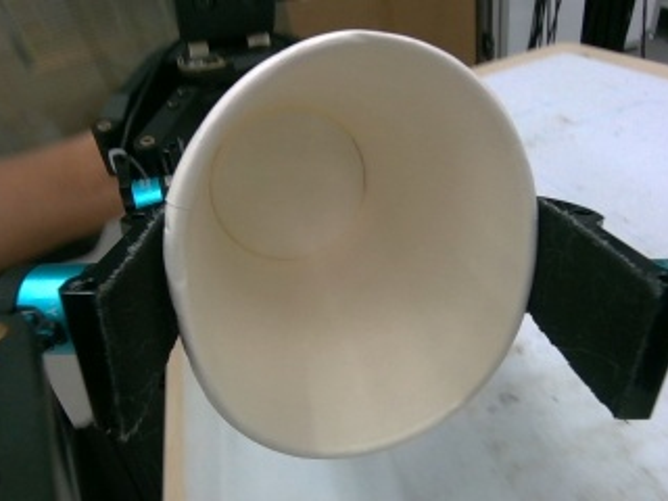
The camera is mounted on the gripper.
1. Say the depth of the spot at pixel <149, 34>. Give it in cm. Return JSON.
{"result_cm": 146.9}
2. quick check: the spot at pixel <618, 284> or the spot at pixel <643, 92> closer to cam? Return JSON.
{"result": "spot at pixel <618, 284>"}
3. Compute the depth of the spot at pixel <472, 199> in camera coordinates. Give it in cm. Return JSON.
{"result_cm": 12.2}
